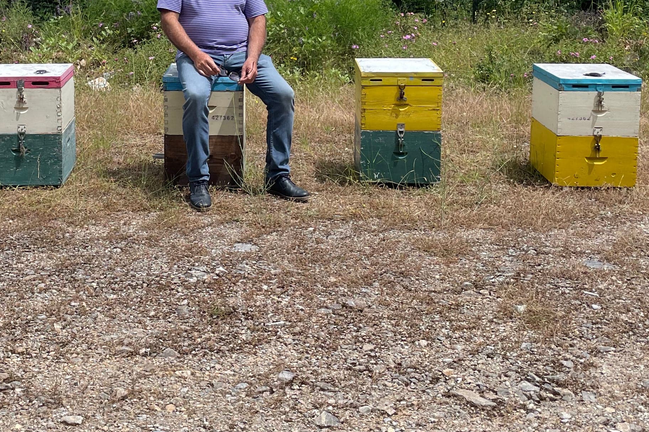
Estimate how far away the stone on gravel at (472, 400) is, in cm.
355.7
